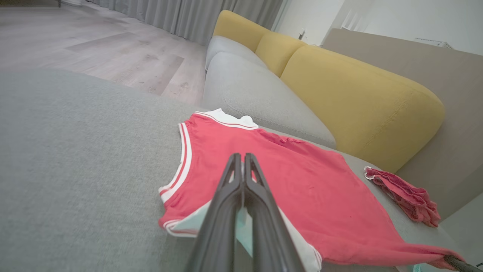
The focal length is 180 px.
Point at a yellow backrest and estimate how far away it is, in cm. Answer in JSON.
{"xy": [379, 112], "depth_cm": 70.5}
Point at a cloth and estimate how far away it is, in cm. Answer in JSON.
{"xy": [409, 197], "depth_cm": 39.8}
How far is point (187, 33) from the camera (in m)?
3.195
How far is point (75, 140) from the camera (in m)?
0.222
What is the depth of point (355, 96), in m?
0.824
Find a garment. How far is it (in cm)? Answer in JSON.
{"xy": [319, 192], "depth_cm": 32.6}
